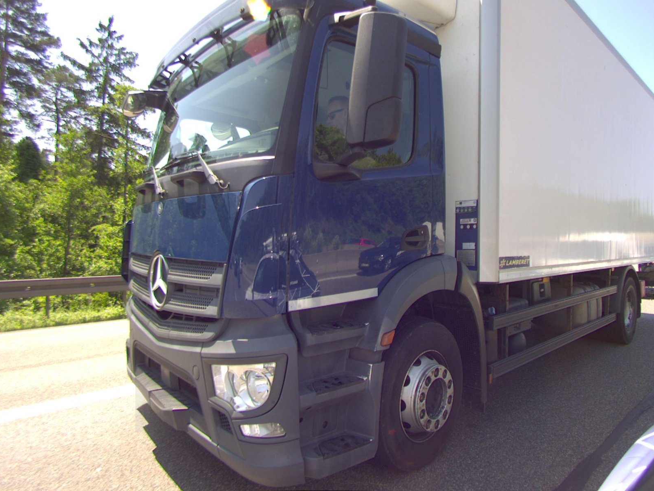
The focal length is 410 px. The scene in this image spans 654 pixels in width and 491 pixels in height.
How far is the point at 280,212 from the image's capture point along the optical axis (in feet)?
6.72

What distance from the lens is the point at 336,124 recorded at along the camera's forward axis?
2.26 m

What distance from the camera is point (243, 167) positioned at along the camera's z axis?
7.65 ft

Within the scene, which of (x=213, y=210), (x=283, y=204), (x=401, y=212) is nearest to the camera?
(x=283, y=204)

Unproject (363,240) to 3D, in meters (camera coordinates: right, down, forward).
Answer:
(0.21, -0.03, 2.35)

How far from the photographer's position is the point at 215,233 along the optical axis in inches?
94.9

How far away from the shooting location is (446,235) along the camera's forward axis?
295 cm

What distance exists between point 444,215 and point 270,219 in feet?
4.64

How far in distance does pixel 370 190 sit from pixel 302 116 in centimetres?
58

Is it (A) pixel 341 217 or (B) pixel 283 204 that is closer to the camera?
(B) pixel 283 204

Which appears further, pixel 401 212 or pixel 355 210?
pixel 401 212

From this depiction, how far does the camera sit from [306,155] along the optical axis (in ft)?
6.95

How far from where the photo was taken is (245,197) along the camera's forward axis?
2.22 m

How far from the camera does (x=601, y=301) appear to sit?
5.35 m

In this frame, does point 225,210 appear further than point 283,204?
Yes

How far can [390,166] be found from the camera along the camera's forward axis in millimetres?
3027

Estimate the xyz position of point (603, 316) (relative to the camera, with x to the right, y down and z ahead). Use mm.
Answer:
(4095, 1002, 6061)

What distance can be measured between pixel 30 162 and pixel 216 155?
32.5 meters

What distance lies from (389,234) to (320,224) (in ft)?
1.82

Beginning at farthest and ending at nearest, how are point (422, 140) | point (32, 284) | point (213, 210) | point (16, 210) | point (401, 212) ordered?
point (16, 210) → point (32, 284) → point (422, 140) → point (401, 212) → point (213, 210)

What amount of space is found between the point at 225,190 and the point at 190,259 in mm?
567

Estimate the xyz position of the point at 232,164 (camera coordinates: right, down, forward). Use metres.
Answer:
(-0.56, -0.47, 2.42)

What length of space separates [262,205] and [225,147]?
707 millimetres
